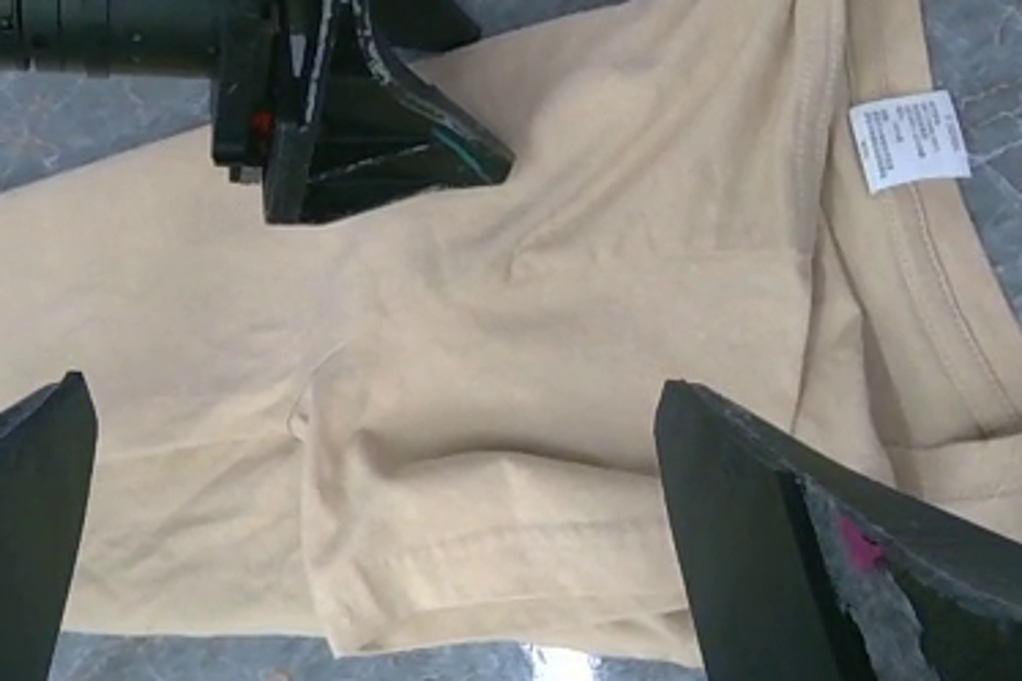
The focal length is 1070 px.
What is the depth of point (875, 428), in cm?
33.3
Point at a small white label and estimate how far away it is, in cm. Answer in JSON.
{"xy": [911, 138], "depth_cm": 33.2}
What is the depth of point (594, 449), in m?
0.37
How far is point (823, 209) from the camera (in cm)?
34.7
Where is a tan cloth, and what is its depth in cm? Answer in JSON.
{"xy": [375, 425], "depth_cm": 39.7}
